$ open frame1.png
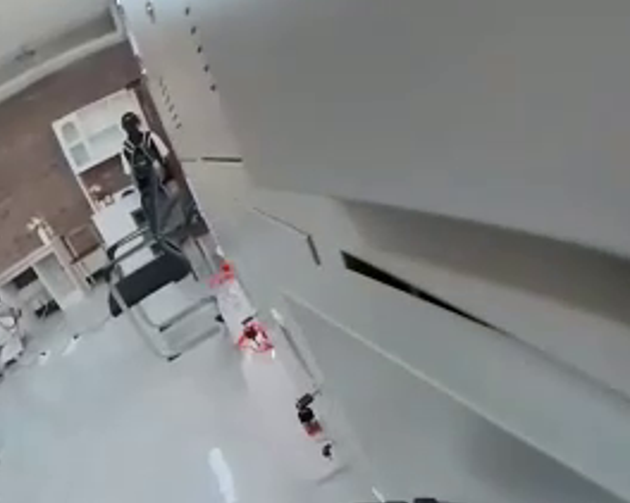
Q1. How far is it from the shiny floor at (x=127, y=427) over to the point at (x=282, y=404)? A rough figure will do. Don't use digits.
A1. One hundred sixteen centimetres

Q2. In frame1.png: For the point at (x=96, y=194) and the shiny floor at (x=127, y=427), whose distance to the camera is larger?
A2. The point at (x=96, y=194)

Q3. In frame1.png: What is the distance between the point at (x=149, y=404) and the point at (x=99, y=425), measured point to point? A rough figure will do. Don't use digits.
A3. Thirty-eight centimetres

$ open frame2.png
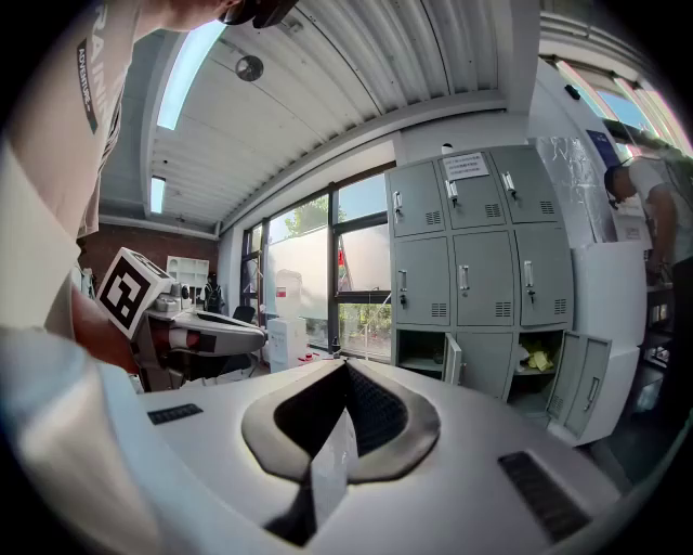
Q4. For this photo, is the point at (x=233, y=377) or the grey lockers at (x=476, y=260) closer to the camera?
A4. The grey lockers at (x=476, y=260)

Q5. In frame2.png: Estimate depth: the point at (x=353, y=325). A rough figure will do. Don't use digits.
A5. One hundred eighty-three centimetres

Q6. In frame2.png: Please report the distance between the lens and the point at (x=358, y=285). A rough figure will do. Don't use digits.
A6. One hundred eighty-two centimetres

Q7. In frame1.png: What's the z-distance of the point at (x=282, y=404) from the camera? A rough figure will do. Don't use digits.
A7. One hundred five centimetres

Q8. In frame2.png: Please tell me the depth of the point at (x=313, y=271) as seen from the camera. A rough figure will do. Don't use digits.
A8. Two hundred fourteen centimetres

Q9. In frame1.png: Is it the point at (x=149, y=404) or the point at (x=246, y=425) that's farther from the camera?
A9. The point at (x=149, y=404)

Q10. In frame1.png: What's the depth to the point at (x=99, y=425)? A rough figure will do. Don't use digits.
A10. One hundred eighty-two centimetres

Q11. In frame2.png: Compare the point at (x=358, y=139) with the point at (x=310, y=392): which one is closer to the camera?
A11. The point at (x=310, y=392)

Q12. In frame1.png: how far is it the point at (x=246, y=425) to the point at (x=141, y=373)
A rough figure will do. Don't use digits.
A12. Ninety-nine centimetres

